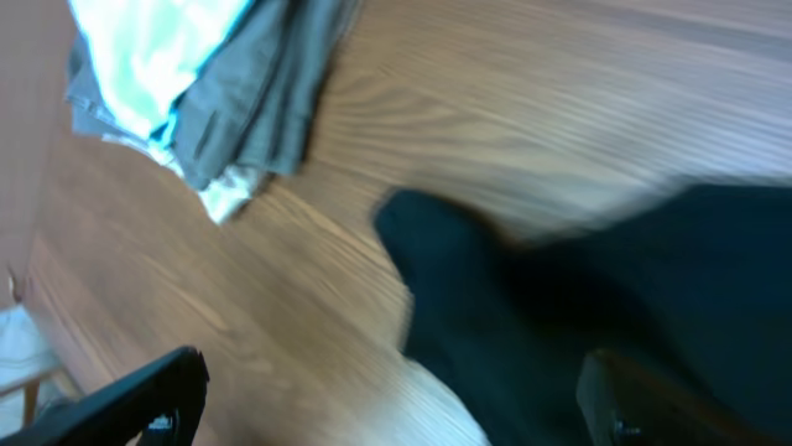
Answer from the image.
Q1. How far must I push the gripper forward so the fingertips line up with the black garment at pixel <666, 286> (inches)?
A1. 4.8

Q2. Work out how far left or right the black garment at pixel <666, 286> is from the claw. In inches, please.
A2. right by 6.2

